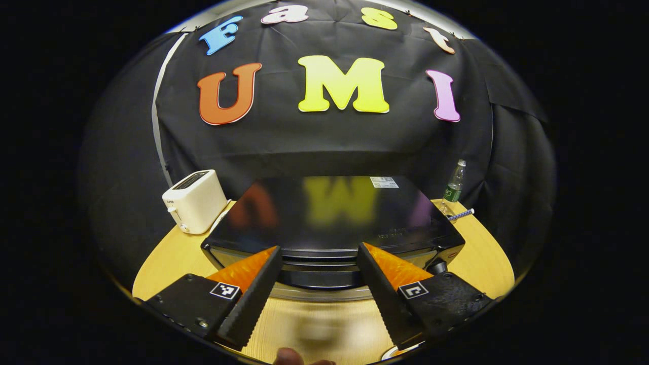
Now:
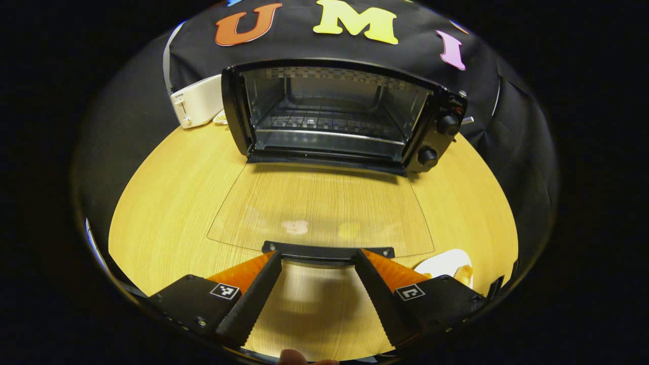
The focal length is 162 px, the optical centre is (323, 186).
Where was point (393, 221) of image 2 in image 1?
hidden
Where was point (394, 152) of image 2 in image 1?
hidden
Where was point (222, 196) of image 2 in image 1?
hidden
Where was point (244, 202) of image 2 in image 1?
hidden
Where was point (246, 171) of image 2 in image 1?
hidden
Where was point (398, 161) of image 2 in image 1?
hidden
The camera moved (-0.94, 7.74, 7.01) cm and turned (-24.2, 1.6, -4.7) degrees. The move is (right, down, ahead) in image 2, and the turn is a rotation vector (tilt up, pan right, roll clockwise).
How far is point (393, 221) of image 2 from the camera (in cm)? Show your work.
In image 1: hidden, so can't triangulate
Estimated depth ≈ 19.9 cm
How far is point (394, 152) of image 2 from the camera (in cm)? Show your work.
In image 1: hidden, so can't triangulate
Estimated depth ≈ 22.9 cm
